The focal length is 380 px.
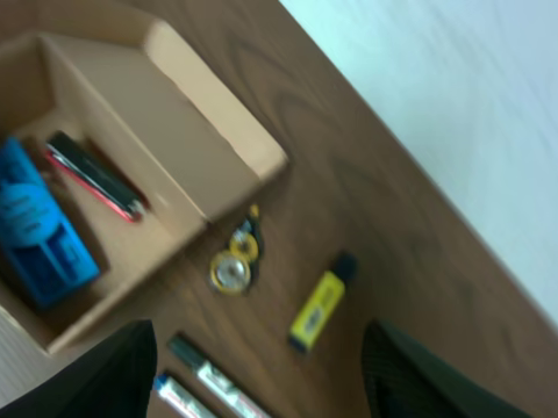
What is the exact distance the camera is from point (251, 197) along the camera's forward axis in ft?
1.355

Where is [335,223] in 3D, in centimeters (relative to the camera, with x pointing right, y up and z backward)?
(6.5, -1.7, -44.6)

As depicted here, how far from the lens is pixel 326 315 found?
0.394m

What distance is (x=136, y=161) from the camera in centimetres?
30.6

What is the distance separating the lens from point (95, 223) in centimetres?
34.1

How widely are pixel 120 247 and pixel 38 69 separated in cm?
16.6

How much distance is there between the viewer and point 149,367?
9.1 centimetres

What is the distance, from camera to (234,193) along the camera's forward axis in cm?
33.3

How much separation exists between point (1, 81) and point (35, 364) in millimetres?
227

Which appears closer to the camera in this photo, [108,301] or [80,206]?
[108,301]

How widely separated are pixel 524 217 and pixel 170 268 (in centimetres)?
42.2

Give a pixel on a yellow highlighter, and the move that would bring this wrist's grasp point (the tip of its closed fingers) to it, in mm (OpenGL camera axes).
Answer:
(319,312), offset (47, -72, -296)

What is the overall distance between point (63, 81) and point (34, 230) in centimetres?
12.5

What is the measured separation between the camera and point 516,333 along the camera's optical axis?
51.2 centimetres

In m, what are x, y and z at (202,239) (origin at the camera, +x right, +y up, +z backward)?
(-0.077, -0.031, -0.378)

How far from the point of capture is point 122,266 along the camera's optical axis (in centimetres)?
34.0

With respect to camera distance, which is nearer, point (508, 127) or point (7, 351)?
point (7, 351)
